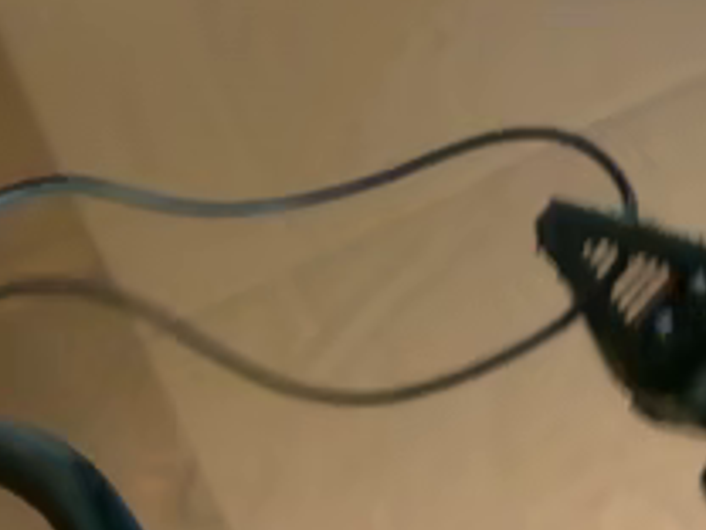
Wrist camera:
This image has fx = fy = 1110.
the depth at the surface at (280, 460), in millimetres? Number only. 1029
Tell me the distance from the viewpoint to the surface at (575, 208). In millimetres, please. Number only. 475
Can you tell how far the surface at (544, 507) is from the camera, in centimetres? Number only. 101.6
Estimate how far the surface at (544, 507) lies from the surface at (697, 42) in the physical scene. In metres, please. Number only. 0.420
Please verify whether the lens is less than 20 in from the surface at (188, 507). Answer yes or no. no
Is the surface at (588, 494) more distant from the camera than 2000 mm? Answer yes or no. no
